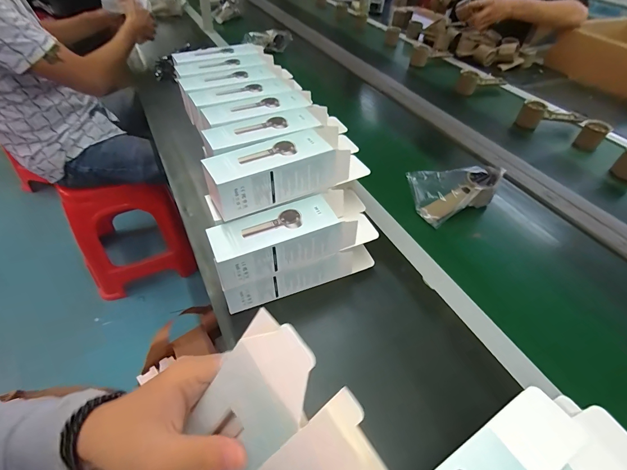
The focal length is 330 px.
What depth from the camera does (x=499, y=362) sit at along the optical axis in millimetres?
402

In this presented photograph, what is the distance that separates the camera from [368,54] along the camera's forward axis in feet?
5.05

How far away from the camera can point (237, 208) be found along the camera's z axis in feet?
1.33

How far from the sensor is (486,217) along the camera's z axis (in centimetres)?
61.3

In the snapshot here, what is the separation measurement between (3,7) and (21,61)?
99mm

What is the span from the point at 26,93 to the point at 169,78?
1.139 feet

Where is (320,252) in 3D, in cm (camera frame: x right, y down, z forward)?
(0.9, 2.4, 43.9)

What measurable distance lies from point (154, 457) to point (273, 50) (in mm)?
1248

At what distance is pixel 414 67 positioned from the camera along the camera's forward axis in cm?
116.4

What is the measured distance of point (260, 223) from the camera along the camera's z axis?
41.7 centimetres

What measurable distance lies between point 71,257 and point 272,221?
184.4cm

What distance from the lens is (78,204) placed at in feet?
3.44

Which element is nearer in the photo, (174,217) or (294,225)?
(294,225)

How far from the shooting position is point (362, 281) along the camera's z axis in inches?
20.16

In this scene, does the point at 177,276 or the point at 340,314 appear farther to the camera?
the point at 177,276

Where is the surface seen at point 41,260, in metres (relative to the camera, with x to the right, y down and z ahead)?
(-1.407, 0.132, 1.695)

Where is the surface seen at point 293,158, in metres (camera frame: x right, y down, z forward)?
(-0.025, -0.096, 0.413)

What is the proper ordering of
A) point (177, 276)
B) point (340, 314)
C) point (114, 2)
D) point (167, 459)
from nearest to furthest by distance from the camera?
point (167, 459) → point (340, 314) → point (114, 2) → point (177, 276)

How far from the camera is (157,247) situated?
154.9 centimetres

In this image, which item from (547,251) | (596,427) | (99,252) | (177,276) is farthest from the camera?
(177,276)

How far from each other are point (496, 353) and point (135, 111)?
3.903ft

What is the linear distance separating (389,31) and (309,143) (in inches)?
45.25

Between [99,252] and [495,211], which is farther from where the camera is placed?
[99,252]
